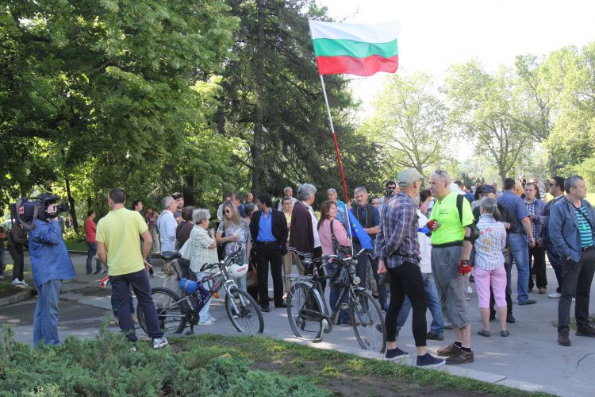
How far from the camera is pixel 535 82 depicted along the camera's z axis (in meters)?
75.8

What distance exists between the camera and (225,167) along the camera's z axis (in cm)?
1919

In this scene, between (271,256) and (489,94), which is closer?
(271,256)

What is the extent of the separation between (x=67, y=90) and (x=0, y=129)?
1968mm

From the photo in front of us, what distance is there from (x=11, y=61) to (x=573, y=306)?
1299cm

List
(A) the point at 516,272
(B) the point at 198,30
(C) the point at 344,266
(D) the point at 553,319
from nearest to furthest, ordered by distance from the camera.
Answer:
(C) the point at 344,266 < (D) the point at 553,319 < (A) the point at 516,272 < (B) the point at 198,30

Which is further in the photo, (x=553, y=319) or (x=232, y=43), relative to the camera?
(x=232, y=43)

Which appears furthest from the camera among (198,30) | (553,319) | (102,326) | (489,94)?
(489,94)

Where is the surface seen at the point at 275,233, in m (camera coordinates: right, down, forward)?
(-0.36, 0.59, 10.08)

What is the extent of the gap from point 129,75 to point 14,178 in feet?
14.7

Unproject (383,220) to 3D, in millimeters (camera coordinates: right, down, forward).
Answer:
(893, 226, 6284)

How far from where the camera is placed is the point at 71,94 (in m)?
14.9

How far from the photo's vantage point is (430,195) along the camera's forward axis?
10327 millimetres

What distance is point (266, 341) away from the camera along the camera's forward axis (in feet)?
24.2

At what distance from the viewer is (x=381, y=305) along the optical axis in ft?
30.0

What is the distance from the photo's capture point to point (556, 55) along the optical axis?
70.3 metres

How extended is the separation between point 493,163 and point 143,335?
75.9 m

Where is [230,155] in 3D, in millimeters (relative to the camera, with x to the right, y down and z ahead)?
(-2469, -1593, 22296)

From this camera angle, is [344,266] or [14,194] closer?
[344,266]

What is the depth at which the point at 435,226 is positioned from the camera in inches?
258

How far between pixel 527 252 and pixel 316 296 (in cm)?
429

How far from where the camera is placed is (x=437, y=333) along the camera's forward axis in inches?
297

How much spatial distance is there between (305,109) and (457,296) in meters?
21.5
